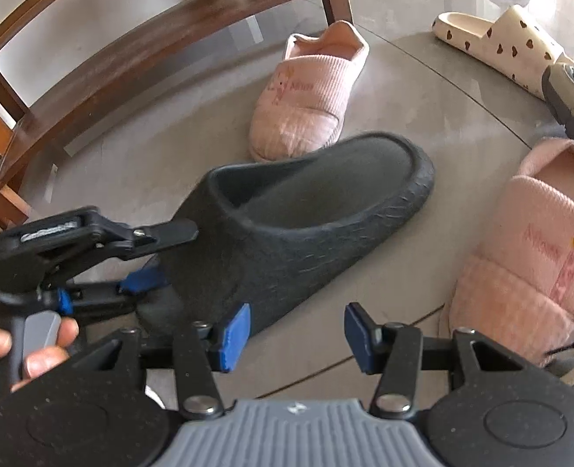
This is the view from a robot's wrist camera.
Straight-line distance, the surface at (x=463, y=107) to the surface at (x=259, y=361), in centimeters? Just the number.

34

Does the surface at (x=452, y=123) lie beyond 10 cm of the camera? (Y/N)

Y

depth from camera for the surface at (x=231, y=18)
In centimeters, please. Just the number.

41

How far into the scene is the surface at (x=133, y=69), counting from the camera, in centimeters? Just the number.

41

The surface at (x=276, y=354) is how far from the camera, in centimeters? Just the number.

24

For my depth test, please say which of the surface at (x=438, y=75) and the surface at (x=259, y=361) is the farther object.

surface at (x=438, y=75)

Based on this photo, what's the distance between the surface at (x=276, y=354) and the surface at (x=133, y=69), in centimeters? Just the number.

44

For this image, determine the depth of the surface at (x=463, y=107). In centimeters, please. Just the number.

32

